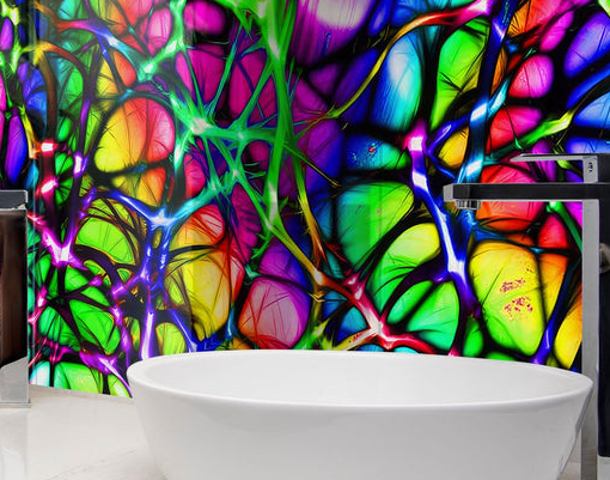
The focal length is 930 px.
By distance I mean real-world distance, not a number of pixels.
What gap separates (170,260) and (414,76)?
1.63 ft

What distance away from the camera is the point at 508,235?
1.26 meters

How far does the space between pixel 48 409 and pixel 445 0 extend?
87 cm

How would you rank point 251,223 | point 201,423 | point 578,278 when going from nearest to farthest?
point 201,423 → point 578,278 → point 251,223

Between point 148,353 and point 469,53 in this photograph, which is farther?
point 148,353

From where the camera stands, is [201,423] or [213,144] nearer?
[201,423]

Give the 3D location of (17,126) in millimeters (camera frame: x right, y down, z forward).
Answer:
(-533, -211, 1686)

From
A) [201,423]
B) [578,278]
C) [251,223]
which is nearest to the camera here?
[201,423]

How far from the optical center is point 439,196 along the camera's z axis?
1.29 m

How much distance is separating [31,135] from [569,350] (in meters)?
1.00

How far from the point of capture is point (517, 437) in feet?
2.85

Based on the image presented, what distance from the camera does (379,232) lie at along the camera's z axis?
4.36 feet

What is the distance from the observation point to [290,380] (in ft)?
4.08

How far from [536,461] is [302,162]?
62cm

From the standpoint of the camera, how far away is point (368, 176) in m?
1.33

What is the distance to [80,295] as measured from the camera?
161cm

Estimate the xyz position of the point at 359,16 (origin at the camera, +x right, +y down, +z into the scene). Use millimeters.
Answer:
(76, -318, 1341)

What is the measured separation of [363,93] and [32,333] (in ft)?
2.54

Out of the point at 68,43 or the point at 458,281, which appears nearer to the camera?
the point at 458,281

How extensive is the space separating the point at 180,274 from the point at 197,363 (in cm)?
33

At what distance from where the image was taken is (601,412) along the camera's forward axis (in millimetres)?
1051

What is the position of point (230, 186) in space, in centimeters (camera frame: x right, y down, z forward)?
(-12, -8, 145)

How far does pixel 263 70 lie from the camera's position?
1.42m
